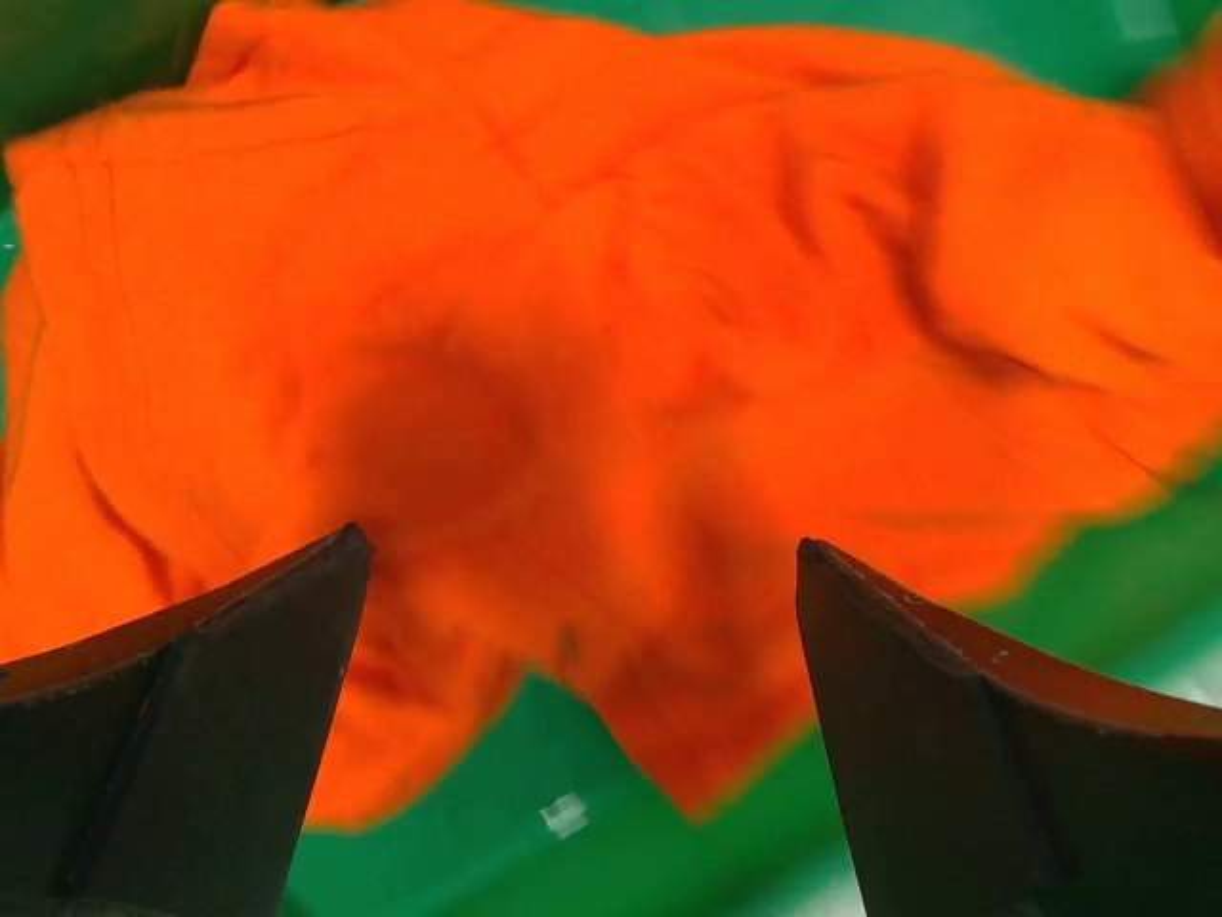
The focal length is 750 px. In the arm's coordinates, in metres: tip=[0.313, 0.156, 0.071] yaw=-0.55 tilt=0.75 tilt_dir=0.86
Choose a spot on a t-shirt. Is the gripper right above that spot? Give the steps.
T-shirt: pixel (611, 325)
Going straight down, the gripper lands at: (560, 505)
Offset right in the picture ~ 0.013 m
Offset up in the picture ~ 0.046 m
Picture right, in the arm's axes = (cos(yaw), sin(yaw)) = (cos(-0.55), sin(-0.55)) = (0.853, -0.523)
Picture up, in the arm's axes = (-sin(yaw), cos(yaw)) = (0.523, 0.853)
Move = offset right * picture right + offset up * picture up = 0.013 * (0.853, -0.523) + 0.046 * (0.523, 0.853) = (0.035, 0.032) m
New position = tip + move = (0.313, 0.156) + (0.035, 0.032) = (0.348, 0.188) m
Length of the move = sqrt(0.035**2 + 0.032**2) = 0.047 m
Lined up (within 0.02 m)? 0.047 >= 0.02, so no
